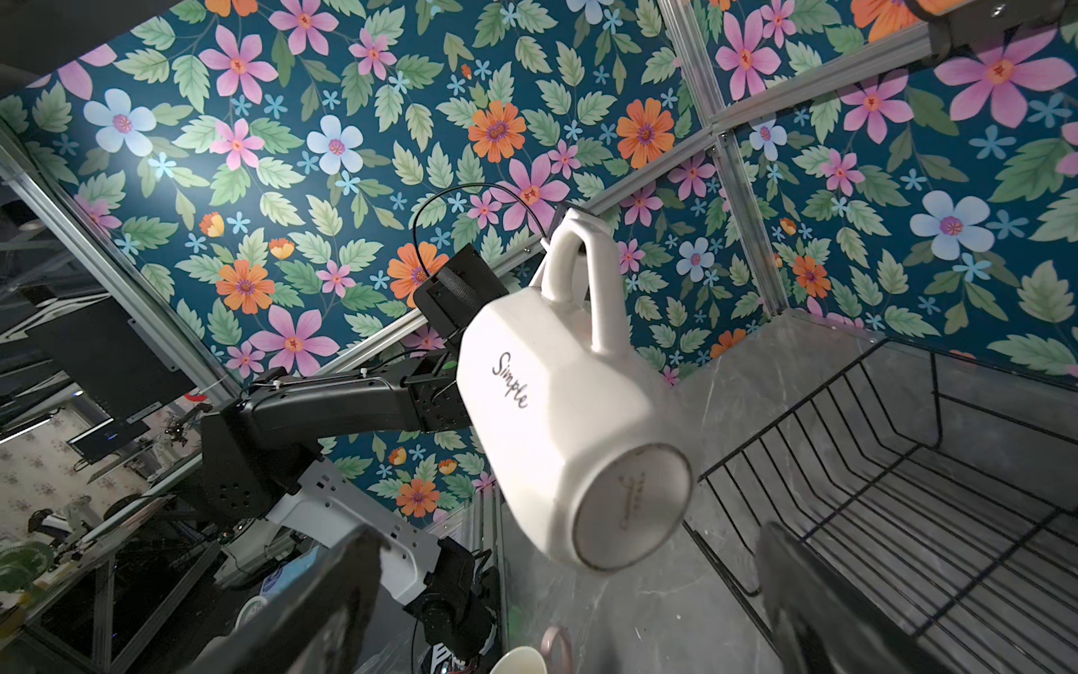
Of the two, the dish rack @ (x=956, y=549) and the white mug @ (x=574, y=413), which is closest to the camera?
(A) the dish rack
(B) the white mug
B

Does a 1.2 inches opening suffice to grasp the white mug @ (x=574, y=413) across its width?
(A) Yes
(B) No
B

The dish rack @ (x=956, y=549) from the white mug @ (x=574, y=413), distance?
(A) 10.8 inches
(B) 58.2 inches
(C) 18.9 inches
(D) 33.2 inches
C

